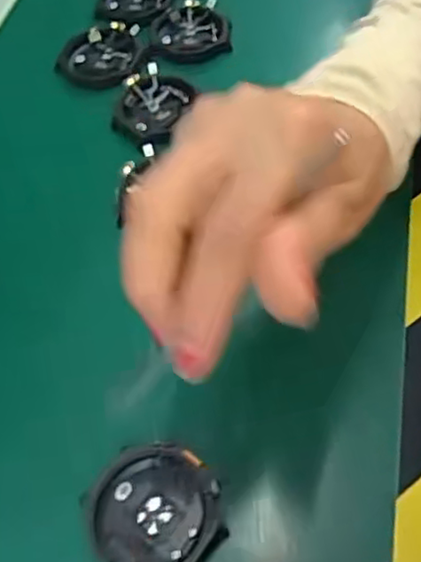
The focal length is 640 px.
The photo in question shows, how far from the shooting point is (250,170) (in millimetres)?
189

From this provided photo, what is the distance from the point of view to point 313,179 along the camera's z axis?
0.623ft

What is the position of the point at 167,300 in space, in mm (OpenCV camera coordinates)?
(-12, 5, 194)

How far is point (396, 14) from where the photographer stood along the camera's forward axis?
281mm

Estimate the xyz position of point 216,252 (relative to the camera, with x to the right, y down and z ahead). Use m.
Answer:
(0.002, -0.009, 0.185)

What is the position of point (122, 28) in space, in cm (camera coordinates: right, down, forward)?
(-5.8, -16.6, 41.1)

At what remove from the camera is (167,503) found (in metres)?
0.278

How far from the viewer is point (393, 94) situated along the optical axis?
9.51 inches

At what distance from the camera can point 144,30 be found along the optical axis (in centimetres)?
41.4

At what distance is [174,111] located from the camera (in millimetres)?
382

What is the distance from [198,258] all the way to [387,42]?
15.5 cm

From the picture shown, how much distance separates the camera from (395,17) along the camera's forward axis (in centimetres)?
28.2

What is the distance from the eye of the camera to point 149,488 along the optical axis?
0.281m

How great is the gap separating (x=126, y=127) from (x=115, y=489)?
19.8cm
